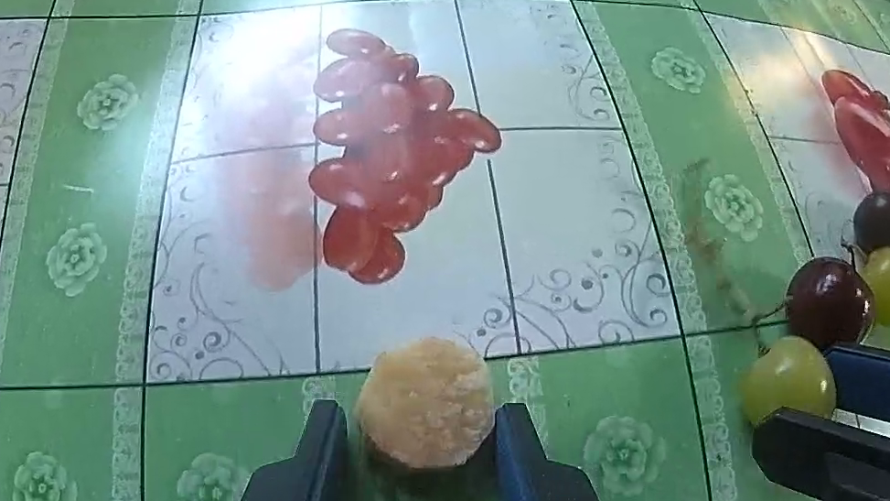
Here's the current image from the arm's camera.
- in the photo, does the red fruit near [349, 240] have to go down or up to get to the green grape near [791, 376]?
= down
- Which way along the image's horizontal axis does the red fruit near [349, 240] need to go to meet the green grape? Reply with left or right.
= right
- Is the red fruit near [349, 240] less than 3cm wide? (Y/N)
= Y
